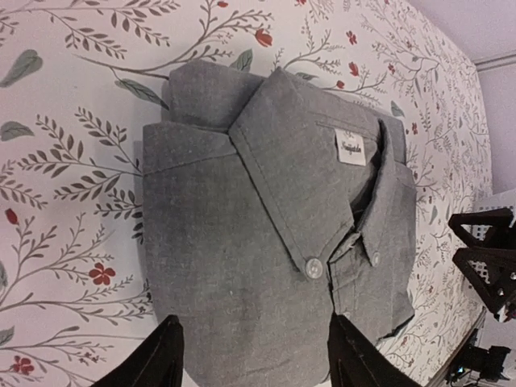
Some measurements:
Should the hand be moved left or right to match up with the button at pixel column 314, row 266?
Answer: right
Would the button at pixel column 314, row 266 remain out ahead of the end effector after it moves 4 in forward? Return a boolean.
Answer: False
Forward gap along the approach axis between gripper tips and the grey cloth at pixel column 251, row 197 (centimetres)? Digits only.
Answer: 6
